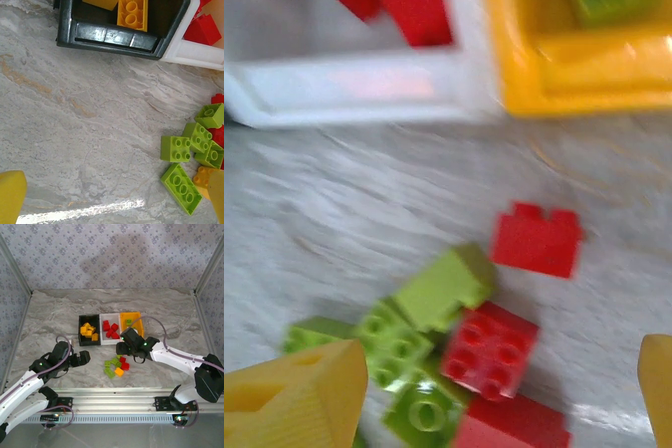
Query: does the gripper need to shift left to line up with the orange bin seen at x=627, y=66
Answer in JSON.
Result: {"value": false}
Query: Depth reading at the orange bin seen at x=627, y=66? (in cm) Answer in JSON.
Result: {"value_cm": 13}
